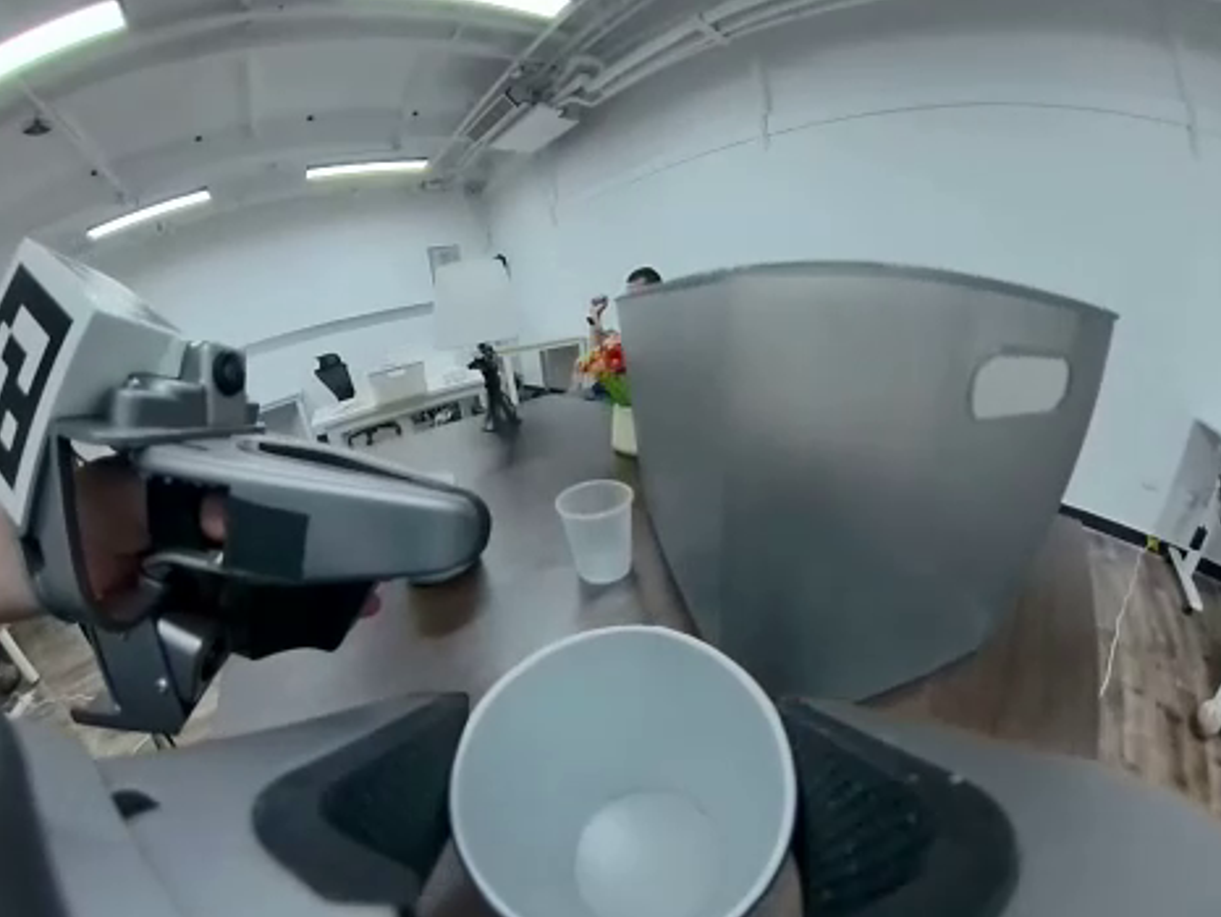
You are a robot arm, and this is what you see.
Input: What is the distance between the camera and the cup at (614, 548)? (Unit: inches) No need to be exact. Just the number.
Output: 13
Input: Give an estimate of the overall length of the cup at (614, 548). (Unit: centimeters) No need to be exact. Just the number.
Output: 9
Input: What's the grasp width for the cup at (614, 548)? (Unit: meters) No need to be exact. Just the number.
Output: 0.05
